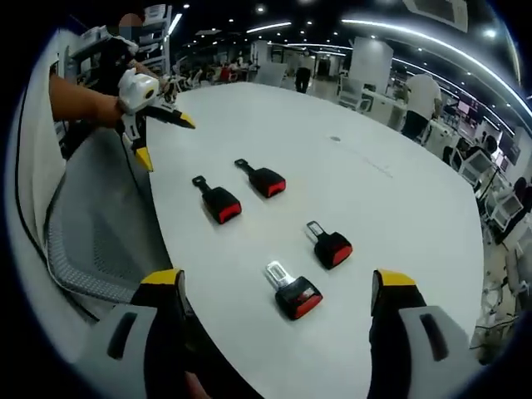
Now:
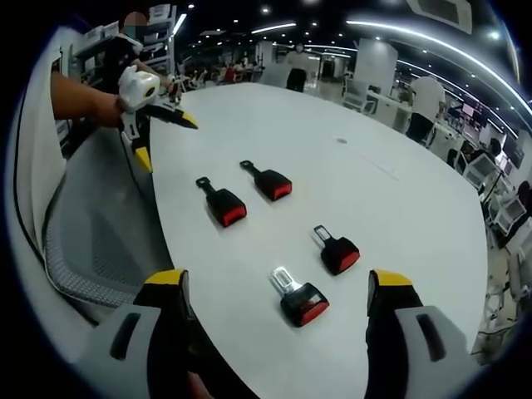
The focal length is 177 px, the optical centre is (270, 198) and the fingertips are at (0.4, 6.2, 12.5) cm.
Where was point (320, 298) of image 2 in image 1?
[313, 291]
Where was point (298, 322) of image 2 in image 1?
[293, 315]
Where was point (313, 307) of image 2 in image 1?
[307, 300]
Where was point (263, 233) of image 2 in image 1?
[257, 230]
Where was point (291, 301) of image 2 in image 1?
[286, 294]
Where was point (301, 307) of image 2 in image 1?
[295, 301]
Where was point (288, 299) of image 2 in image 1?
[282, 293]
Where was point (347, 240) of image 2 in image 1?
[339, 235]
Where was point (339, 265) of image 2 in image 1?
[332, 259]
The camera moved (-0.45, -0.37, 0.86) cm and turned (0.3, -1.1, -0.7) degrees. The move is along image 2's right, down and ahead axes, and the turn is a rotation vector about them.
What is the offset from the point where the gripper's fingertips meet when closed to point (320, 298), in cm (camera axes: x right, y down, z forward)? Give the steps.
Same point in image 1: (313, 291)
Lens distortion: too large to triangulate
Depth by eye ≈ 19.3 cm
Right of the camera ≈ 6.4 cm
Down from the camera ≈ 12.7 cm
From the fingertips = (right, down, depth) − fingertips = (6.4, 12.7, 19.3) − (0.4, 6.2, 12.5) = (6.0, 6.5, 6.8) cm
Between the fingers? no
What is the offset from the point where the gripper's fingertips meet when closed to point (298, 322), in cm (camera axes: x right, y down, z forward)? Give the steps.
Same point in image 1: (293, 315)
Lens distortion: too large to triangulate
Depth by eye ≈ 17.8 cm
Right of the camera ≈ 3.5 cm
Down from the camera ≈ 15.3 cm
From the fingertips = (right, down, depth) − fingertips = (3.5, 15.3, 17.8) − (0.4, 6.2, 12.5) = (3.1, 9.1, 5.3) cm
Between the fingers? no
